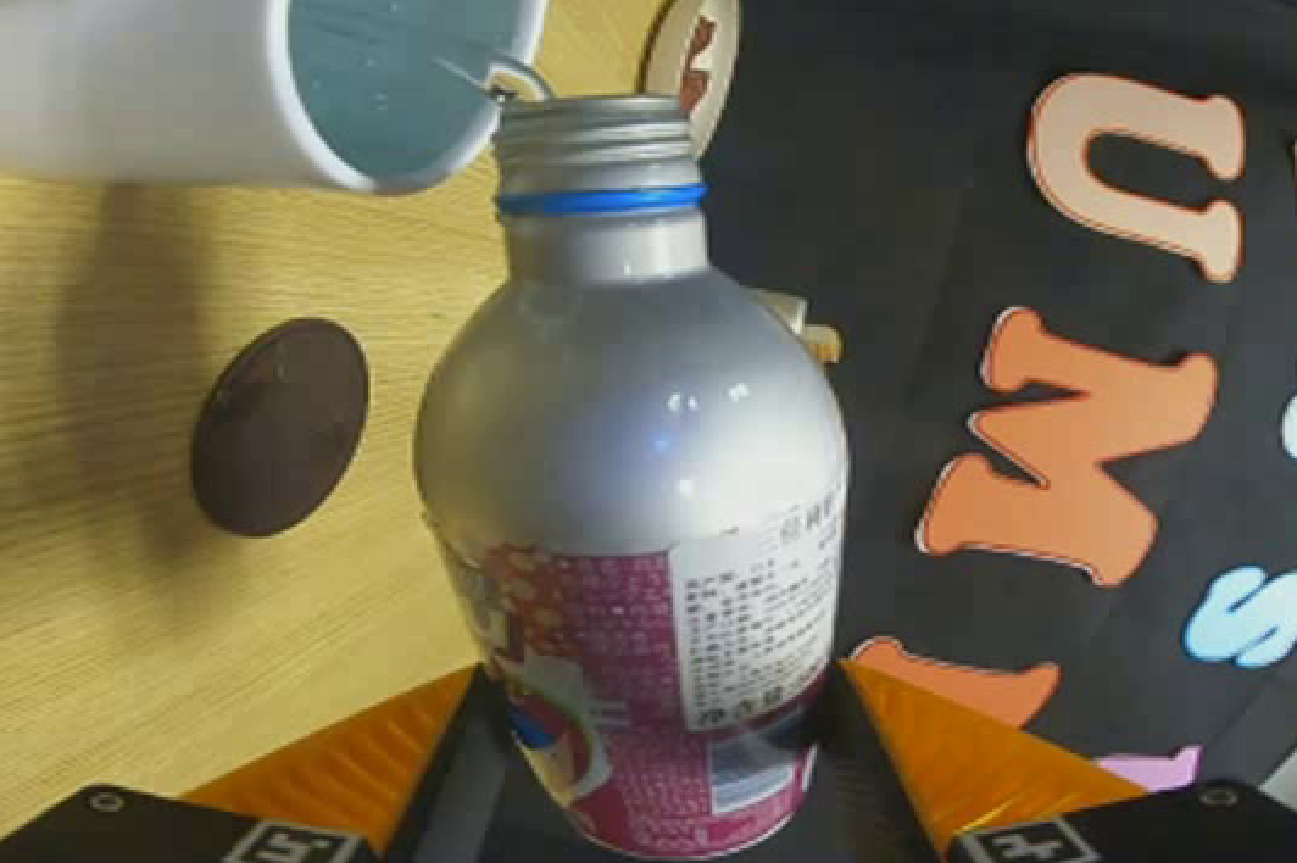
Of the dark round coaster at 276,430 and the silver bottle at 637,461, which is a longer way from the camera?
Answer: the dark round coaster
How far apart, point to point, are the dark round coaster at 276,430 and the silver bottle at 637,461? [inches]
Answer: around 8.6 in
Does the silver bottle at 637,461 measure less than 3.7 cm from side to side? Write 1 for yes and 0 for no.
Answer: 0
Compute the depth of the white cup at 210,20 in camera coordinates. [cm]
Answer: around 8.6 cm
